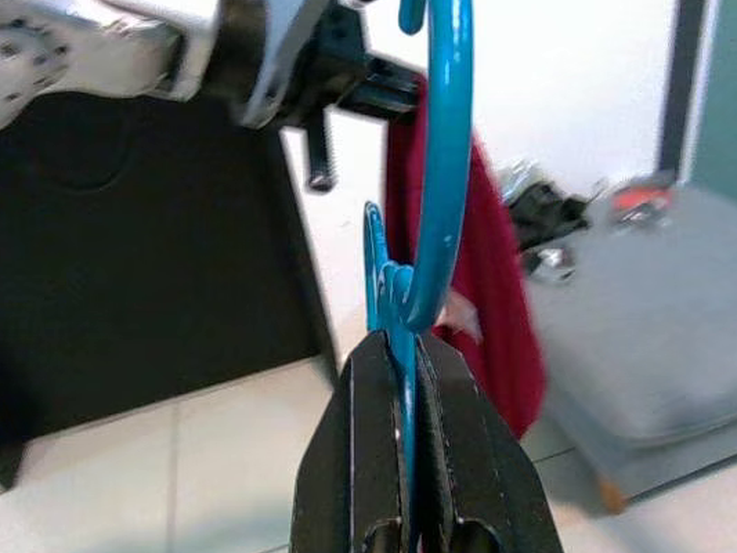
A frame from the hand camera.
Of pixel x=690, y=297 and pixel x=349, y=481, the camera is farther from pixel x=690, y=297.
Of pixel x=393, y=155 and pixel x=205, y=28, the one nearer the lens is pixel x=205, y=28.
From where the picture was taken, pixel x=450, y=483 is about 6.8 centimeters away.
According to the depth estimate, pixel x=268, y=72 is 24.5 centimeters from the camera.
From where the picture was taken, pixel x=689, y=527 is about 96.1 centimeters away.
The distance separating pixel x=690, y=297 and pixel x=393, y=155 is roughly 77.0 centimeters.
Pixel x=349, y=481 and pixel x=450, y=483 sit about 1.2 centimeters from each other.
